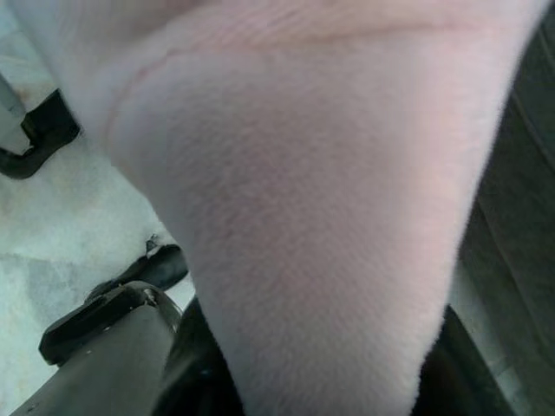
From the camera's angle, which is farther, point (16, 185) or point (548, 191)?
point (16, 185)

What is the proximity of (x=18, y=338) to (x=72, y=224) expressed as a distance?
0.663ft

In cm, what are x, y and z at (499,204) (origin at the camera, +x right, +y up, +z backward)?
(28.2, -0.5, -44.1)

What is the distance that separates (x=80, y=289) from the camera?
1.898 feet

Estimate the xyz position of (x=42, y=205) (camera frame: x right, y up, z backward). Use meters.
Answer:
(-0.383, -0.009, -0.574)

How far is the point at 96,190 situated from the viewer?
587 mm

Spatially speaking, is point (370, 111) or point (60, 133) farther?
point (60, 133)

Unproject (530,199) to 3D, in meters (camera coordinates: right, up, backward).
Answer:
(0.289, 0.000, -0.396)

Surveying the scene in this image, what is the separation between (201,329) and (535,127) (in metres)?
0.410

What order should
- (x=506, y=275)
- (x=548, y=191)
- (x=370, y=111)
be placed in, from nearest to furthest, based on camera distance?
(x=370, y=111)
(x=548, y=191)
(x=506, y=275)

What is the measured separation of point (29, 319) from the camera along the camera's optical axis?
571 mm

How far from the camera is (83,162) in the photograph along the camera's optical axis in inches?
22.98

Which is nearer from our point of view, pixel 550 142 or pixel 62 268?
pixel 550 142

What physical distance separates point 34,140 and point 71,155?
6.1 cm

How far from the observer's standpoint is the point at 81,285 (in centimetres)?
57.9

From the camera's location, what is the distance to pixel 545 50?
0.316 metres

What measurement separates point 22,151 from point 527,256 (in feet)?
2.355

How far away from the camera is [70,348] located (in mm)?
263

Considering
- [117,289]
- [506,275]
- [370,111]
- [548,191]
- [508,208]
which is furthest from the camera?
[506,275]

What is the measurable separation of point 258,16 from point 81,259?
0.628m

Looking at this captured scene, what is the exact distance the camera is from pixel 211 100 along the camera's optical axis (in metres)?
0.061

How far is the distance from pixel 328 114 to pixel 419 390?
0.048 metres

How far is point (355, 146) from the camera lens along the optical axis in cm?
6.1
